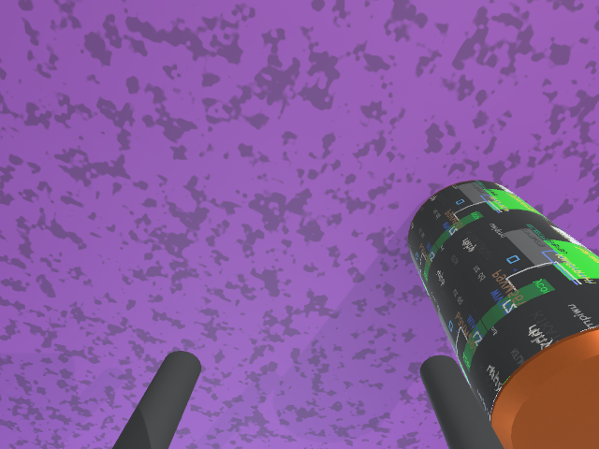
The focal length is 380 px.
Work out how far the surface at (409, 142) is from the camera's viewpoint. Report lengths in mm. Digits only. 195
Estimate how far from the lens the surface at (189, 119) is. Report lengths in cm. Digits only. 19
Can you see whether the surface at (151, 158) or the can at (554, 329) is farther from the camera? surface at (151, 158)
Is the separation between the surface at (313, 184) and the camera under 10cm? No.
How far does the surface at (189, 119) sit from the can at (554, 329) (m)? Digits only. 0.18
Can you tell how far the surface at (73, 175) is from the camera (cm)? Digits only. 21
